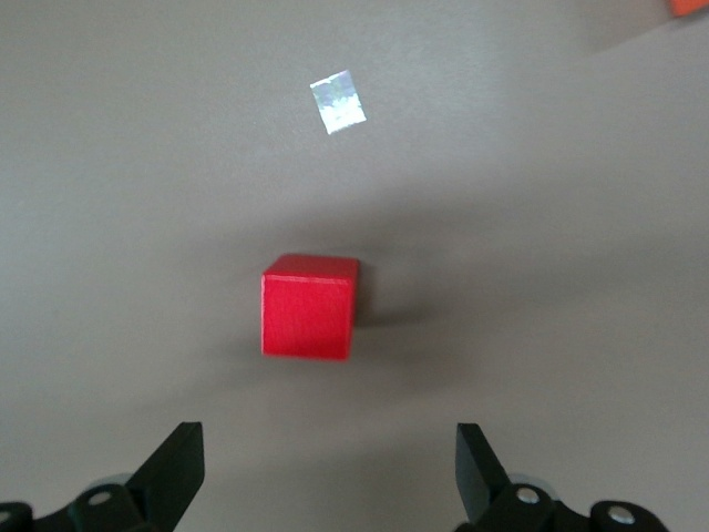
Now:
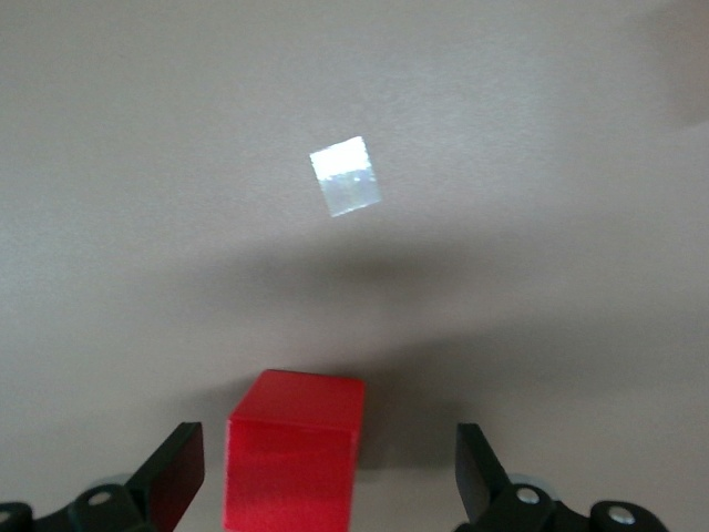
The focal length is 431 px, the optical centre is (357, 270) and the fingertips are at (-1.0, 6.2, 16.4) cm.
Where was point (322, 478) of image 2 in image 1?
[330, 315]
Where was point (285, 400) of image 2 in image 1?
[301, 268]
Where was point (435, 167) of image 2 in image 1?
[406, 92]
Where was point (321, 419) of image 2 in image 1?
[327, 276]
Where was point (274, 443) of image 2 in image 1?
[294, 291]
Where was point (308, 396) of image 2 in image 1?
[317, 266]
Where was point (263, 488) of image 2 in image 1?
[288, 322]
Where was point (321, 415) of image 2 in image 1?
[327, 274]
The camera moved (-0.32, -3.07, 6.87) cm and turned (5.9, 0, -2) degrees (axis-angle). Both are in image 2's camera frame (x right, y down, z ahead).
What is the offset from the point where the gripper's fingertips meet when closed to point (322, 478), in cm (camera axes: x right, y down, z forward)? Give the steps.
In image 1: (330, 315)
Lens distortion: small
Without the rotation = (330, 315) rotated by (-5.9, 0, 2) degrees = (327, 360)
Shift in y = 360 - 478 = -118 px
Pixels from centre = 360 - 270 = 90 px
Depth = (focal length * move down - pixels from centre * move ahead) / shift = (431 * (-3.07) - 90 * 6.87) / (-118) = (-1323.17 - 618.3) / (-118) = -1941.47 / (-118) = 16.5 cm
Right of the camera = (x - centre x) * depth / focal length = (322 - 357) * 16.5 / 431 = -1.3 cm
Down from the camera = (y - centre y) * depth / focal length = (478 - 270) * 16.5 / 431 = 8.0 cm
From the fingertips = (right, down, depth) - fingertips = (-1.3, 8.0, 16.5) - (-1.0, 6.2, 16.4) = (-0.3, 1.8, 0.1) cm
Between the fingers? maybe
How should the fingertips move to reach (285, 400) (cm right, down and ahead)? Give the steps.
In image 1: (301, 268)
Lens distortion: small
Without the rotation = (301, 268) rotated by (-5.9, 0, 2) degrees = (300, 311)
Shift in y = 311 - 400 = -89 px
Pixels from centre = 311 - 270 = 41 px
Depth = (focal length * move down - pixels from centre * move ahead) / shift = (431 * (-3.07) - 41 * 6.87) / (-89) = (-1323.17 - 281.67) / (-89) = -1604.84 / (-89) = 18.0 cm
Right of the camera = (x - centre x) * depth / focal length = (285 - 357) * 18.0 / 431 = -3.0 cm
Down from the camera = (y - centre y) * depth / focal length = (400 - 270) * 18.0 / 431 = 5.4 cm
From the fingertips = (right, down, depth) - fingertips = (-3.0, 5.4, 18.0) - (-1.0, 6.2, 16.4) = (-2.0, -0.8, 1.6) cm
Between the fingers? no
